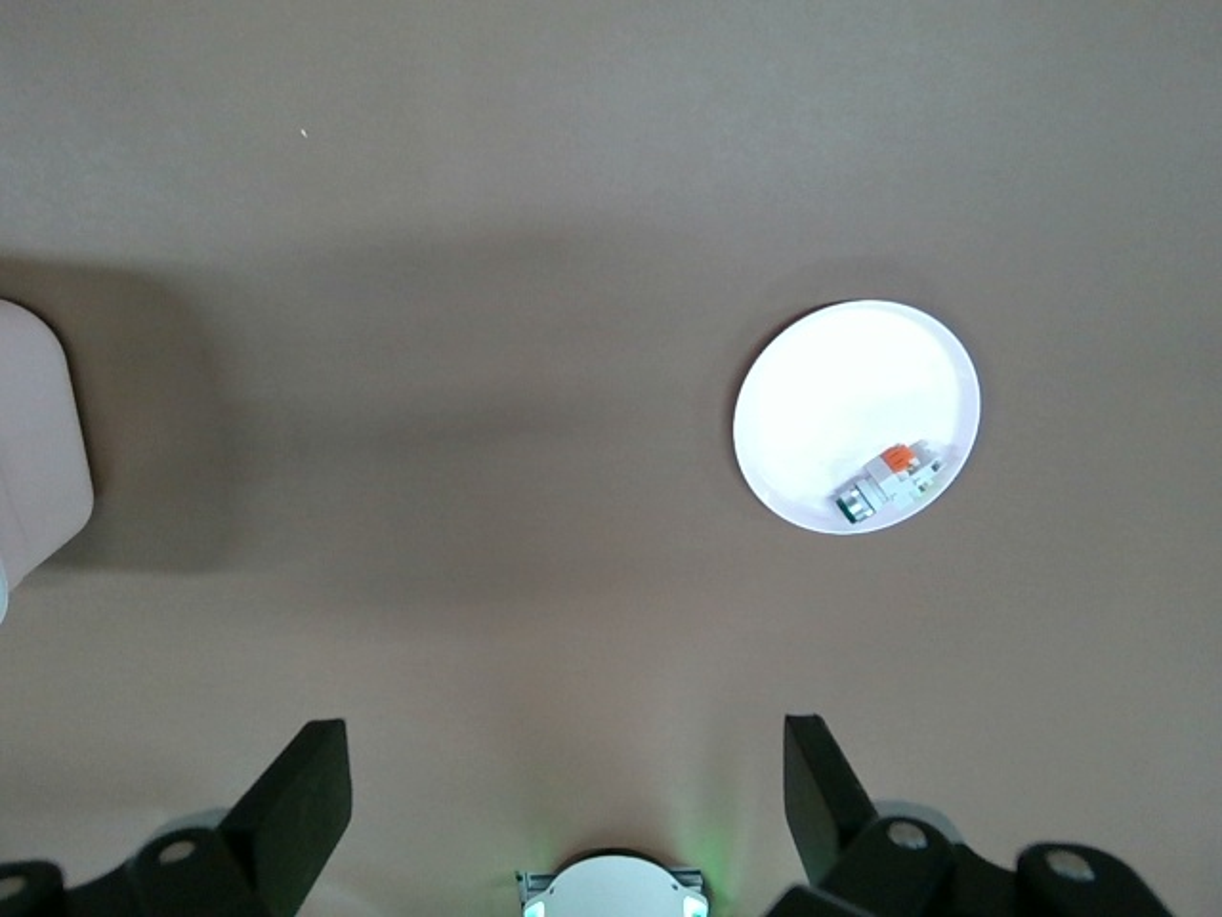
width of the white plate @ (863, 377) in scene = 18.6 cm
